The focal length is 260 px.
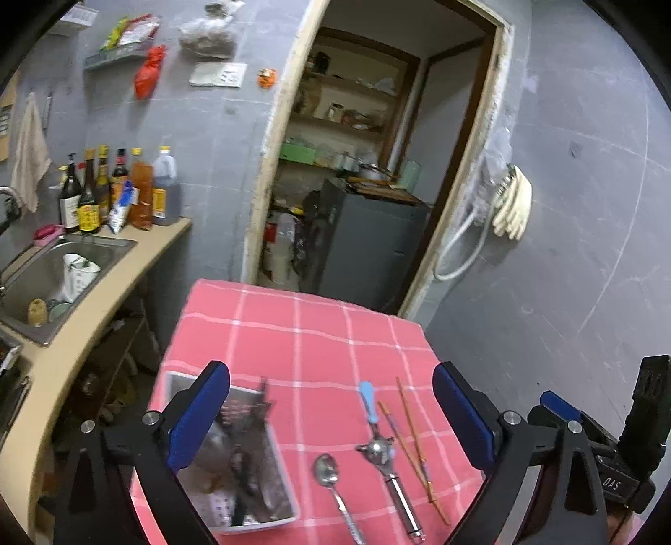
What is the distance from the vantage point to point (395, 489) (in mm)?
251

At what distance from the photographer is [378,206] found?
120.0 cm

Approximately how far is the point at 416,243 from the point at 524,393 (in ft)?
3.201

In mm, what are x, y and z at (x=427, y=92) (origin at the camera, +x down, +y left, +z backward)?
(-1439, -695, -1351)

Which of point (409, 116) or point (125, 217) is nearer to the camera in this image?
point (125, 217)

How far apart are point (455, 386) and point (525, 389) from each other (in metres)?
0.770

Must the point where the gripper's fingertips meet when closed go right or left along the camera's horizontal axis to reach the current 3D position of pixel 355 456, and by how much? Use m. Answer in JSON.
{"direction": "right", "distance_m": 0.032}

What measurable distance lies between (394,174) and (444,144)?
628 mm

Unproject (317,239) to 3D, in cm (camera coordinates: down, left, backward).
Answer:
(-32.1, 8.4, -154.1)

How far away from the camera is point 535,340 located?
1.908ft

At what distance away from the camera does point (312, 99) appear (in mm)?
1577

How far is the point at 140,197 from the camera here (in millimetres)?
563

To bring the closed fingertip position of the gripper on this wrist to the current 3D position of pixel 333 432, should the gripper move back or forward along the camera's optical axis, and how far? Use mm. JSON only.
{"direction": "forward", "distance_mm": 187}

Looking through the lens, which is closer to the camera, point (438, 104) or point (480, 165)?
point (480, 165)

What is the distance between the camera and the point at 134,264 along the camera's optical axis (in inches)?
18.81

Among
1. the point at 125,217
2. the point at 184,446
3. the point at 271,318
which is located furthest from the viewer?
the point at 125,217

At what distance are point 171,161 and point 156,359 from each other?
844mm

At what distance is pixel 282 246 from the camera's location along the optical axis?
175.8 centimetres

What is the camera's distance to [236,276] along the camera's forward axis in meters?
0.906

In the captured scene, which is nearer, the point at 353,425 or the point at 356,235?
the point at 353,425

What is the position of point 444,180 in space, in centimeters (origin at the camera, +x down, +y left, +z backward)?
(-46.2, -46.5, -91.8)

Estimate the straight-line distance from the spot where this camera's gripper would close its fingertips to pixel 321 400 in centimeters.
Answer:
25.8

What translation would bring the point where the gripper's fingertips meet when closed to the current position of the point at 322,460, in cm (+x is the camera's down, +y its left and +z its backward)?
(16.9, 1.1, -13.4)

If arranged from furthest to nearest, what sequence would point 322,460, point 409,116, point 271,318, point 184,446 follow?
point 409,116 → point 271,318 → point 322,460 → point 184,446

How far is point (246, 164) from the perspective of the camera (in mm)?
704

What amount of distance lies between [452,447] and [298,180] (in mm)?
2026

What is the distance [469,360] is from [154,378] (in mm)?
1374
